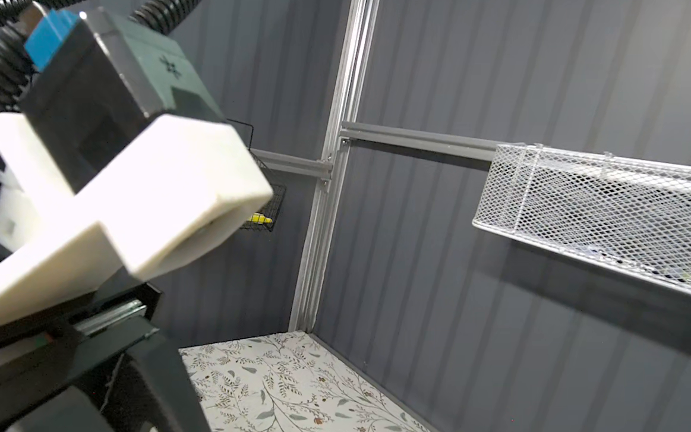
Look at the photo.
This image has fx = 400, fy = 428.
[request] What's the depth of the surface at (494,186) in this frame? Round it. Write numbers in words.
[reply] fifty-eight centimetres
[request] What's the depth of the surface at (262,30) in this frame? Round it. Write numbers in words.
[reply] seventy-nine centimetres
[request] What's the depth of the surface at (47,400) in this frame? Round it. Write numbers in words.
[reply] nine centimetres
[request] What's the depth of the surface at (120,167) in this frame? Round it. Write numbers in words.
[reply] seven centimetres
